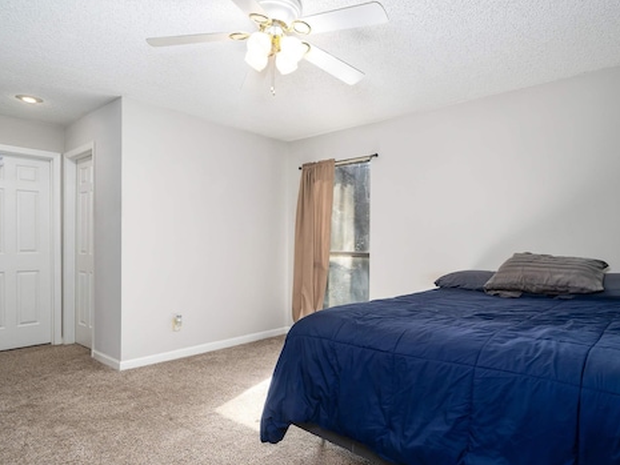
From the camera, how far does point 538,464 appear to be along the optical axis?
114cm

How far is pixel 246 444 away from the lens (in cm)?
216

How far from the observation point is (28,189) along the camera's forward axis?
4.40m

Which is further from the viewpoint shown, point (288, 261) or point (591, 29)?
point (288, 261)

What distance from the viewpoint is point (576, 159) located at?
2.85 m

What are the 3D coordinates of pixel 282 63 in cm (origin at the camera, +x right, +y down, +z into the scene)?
(-14, -88, 216)

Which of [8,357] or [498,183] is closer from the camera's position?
[498,183]

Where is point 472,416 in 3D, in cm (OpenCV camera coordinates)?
(56, 63, 130)

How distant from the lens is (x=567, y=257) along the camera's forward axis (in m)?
2.65

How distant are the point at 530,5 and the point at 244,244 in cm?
334

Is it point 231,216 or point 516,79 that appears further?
point 231,216

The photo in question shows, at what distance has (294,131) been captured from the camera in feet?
14.9

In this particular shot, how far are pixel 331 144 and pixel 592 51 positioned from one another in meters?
2.58

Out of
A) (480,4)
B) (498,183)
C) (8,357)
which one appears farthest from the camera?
(8,357)

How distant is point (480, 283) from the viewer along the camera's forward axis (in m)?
2.88

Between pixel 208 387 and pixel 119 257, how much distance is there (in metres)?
1.39

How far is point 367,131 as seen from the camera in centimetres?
420

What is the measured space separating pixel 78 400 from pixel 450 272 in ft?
9.95

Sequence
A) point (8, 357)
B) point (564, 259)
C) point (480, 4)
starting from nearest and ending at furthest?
point (480, 4) < point (564, 259) < point (8, 357)

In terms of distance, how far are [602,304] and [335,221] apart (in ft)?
9.19

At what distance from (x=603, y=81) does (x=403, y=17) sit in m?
1.67

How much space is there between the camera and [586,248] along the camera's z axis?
109 inches

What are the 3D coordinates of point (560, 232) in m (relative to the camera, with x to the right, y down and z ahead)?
(1.90, 0.00, 2.89)
